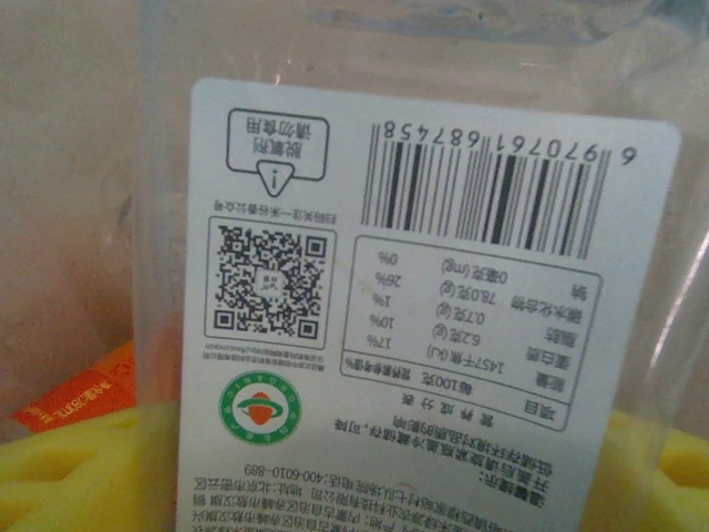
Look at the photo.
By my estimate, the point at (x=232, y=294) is 6.0 cm from the camera.
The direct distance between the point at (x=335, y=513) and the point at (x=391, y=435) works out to 1.6 cm.
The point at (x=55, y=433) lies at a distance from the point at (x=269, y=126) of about 6.4 cm.
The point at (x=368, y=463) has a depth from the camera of 6.3 cm.
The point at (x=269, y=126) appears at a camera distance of 5.5 cm.
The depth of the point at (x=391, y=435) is 6.2 cm.
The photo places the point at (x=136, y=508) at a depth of 7.4 cm.
